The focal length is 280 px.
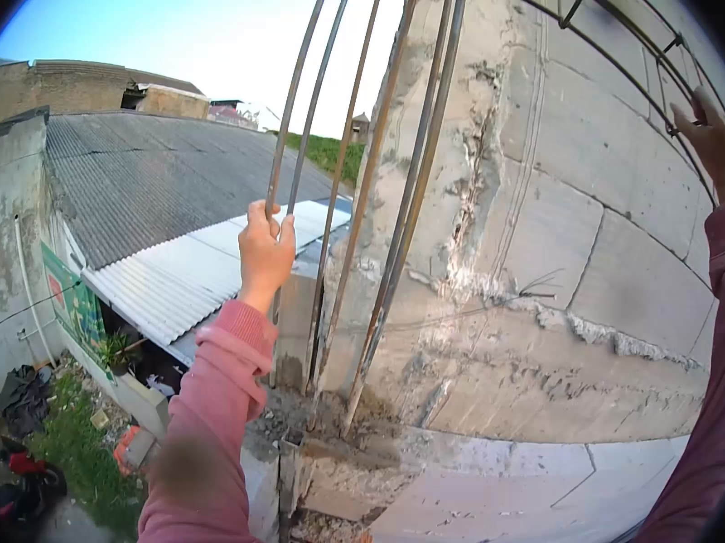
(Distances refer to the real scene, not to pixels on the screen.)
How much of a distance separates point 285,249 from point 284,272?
0.028 m

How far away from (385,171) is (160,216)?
3.849 m

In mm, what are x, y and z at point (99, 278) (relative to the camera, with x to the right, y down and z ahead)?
(-2429, 43, 1703)

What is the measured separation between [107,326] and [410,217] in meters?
3.572

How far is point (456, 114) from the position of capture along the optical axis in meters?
0.327

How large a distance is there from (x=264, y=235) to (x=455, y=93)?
324 millimetres

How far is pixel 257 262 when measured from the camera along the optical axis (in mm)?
310

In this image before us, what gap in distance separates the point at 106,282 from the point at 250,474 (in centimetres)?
255.6

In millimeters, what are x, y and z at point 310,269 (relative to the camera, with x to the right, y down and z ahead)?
(-91, -3, 480)

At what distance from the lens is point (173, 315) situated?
6.131 feet

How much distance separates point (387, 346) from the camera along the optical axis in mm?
459

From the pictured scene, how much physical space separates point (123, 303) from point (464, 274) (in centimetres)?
239.2

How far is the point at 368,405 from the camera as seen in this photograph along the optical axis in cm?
52.2

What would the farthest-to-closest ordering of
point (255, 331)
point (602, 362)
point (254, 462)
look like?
point (602, 362) > point (254, 462) > point (255, 331)

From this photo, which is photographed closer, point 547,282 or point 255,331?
point 255,331

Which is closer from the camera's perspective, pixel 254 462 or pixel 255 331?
pixel 255 331

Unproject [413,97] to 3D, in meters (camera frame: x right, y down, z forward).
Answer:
(0.074, -0.246, 0.334)

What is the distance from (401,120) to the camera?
35.0 centimetres

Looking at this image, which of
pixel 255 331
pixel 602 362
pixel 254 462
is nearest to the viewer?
pixel 255 331

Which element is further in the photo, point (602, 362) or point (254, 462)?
point (602, 362)

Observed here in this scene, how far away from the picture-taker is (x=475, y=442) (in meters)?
0.475

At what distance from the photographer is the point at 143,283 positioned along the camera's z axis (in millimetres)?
2004

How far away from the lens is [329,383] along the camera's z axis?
1.724ft
